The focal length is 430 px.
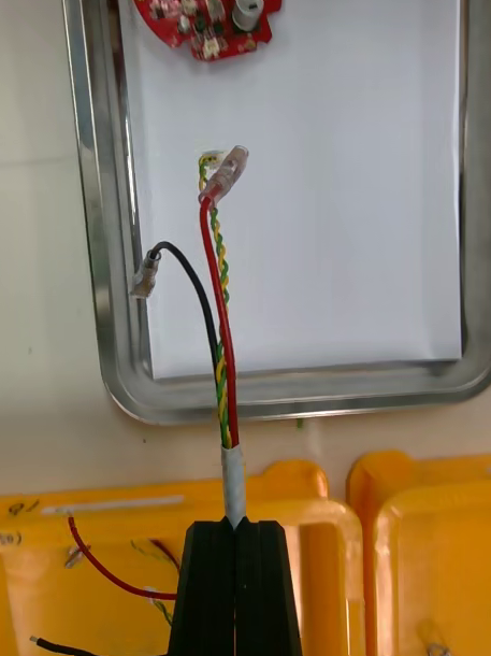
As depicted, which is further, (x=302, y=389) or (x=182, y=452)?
(x=182, y=452)

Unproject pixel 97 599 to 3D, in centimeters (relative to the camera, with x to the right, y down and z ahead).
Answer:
(-11.2, 20.5, 31.4)

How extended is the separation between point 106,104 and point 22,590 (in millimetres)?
346

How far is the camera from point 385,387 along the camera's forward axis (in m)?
0.277

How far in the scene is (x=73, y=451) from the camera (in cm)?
29.9

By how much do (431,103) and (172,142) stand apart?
0.168 meters

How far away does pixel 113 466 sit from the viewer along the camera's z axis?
0.303 m

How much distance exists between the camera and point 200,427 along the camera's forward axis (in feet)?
0.986

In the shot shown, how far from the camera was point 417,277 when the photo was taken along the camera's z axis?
289 millimetres

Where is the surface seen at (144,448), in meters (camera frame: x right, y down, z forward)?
(-0.072, 0.087, 0.302)

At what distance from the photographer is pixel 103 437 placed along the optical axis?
11.76 inches

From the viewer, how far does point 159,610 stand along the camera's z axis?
31.8 centimetres

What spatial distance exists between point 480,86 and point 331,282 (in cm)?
14.8

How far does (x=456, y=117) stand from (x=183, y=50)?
17.9 cm

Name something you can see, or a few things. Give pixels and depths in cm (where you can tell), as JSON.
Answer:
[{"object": "white sheet", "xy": [344, 198], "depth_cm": 27.8}, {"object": "yellow bins", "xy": [311, 501], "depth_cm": 24.1}, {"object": "circuit board", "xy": [208, 11], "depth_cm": 24.7}, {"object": "cable", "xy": [220, 305]}, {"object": "metal tray", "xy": [104, 340], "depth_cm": 25.5}, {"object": "grey sleeve", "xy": [234, 489]}]

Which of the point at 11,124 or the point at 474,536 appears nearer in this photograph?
the point at 11,124

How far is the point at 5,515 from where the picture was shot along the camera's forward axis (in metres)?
0.261

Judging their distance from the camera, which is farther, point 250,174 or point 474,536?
point 474,536
